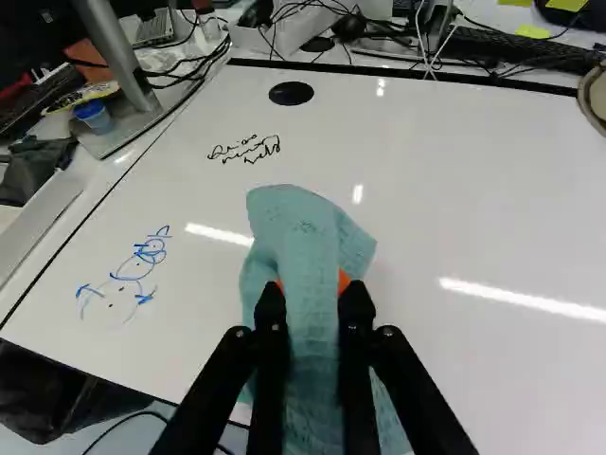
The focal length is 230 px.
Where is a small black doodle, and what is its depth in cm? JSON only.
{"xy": [251, 144], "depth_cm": 36.8}
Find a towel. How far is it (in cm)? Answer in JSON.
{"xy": [306, 237], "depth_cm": 13.6}
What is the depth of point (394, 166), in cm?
33.1
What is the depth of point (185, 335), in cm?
21.3
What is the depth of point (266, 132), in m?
0.384
